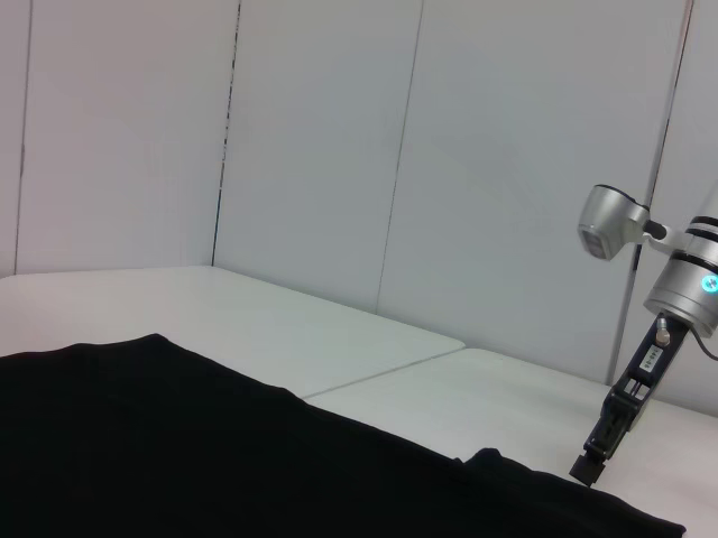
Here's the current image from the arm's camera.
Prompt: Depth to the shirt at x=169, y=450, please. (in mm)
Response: around 541 mm

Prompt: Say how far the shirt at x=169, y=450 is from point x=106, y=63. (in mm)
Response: around 738 mm

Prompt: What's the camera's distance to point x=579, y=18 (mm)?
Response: around 927 mm

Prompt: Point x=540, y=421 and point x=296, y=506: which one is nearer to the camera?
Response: point x=296, y=506

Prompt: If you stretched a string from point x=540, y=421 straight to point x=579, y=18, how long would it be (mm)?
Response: around 546 mm

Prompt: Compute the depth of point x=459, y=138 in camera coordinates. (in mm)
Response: around 1032 mm

